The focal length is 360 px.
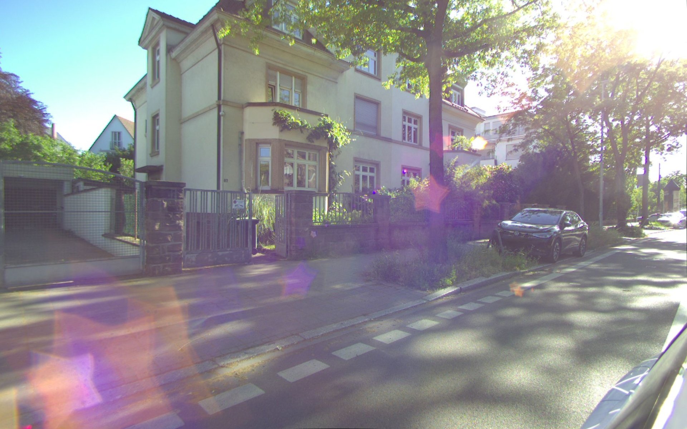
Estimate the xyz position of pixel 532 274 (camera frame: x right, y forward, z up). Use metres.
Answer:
(4.66, 8.53, -1.48)

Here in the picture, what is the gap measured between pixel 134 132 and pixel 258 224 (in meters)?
15.1

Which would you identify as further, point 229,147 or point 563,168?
point 563,168

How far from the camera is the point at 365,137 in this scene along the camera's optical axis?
18481 mm

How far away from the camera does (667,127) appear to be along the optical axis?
103 feet

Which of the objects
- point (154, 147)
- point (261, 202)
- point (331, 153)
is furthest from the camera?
point (154, 147)

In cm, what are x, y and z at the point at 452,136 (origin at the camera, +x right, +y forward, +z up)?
(791, 2468, 495)

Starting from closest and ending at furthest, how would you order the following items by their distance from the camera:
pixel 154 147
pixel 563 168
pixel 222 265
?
pixel 222 265 < pixel 154 147 < pixel 563 168

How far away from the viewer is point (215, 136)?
13.6 metres

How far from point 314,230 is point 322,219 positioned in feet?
5.86

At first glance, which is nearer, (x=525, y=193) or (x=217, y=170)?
(x=217, y=170)

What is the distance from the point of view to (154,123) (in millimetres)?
17384

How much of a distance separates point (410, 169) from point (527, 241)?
11363 millimetres

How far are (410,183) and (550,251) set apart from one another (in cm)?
903

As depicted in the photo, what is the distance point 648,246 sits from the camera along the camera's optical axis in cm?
1518

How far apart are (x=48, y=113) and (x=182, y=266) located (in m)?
45.7

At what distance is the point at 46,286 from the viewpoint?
5925 mm

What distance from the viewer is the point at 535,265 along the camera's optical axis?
9673mm

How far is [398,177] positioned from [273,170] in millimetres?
9142

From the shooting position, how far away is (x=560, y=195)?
25.8 meters

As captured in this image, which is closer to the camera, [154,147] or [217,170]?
[217,170]

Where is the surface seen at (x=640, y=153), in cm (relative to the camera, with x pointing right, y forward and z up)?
(2991, 3525, 543)

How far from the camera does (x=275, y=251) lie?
10.4 meters
